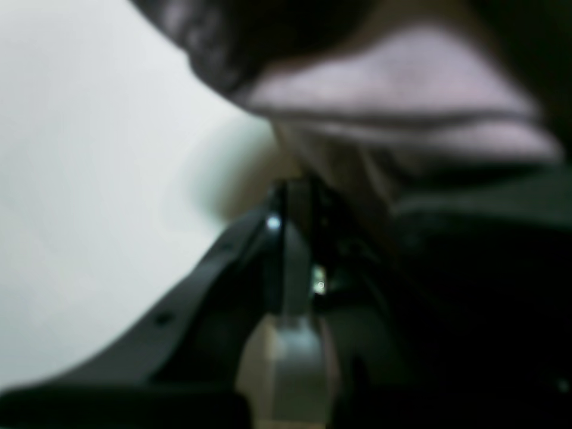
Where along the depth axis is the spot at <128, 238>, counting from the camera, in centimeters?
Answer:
12 centimeters
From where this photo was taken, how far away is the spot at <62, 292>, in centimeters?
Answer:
12 centimeters
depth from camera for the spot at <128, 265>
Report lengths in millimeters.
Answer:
120 millimeters
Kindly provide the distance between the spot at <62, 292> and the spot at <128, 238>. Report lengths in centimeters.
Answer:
3 centimeters
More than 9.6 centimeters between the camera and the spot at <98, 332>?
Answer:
Yes
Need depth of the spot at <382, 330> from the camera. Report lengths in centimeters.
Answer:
6 centimeters
